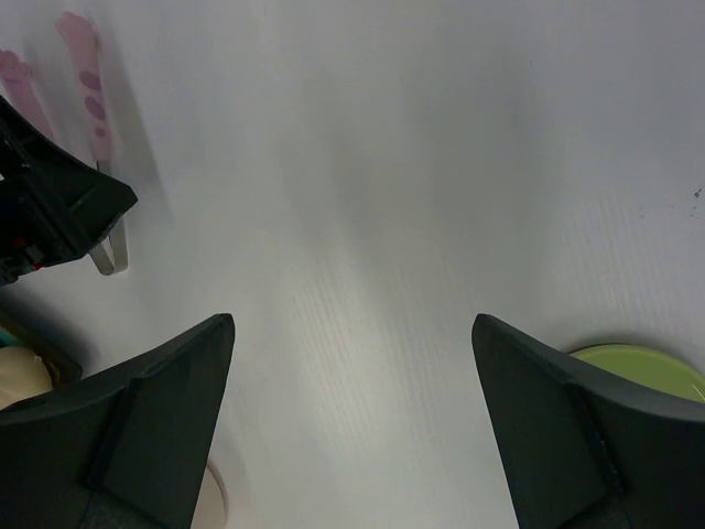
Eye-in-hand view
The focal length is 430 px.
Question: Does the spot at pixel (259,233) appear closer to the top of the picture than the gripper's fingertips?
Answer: Yes.

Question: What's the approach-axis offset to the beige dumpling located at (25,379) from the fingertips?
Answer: That'd be 6.8 centimetres.

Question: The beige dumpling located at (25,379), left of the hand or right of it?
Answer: The beige dumpling located at (25,379)? left.

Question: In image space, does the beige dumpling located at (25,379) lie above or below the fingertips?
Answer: In the camera image, the beige dumpling located at (25,379) is below the fingertips.

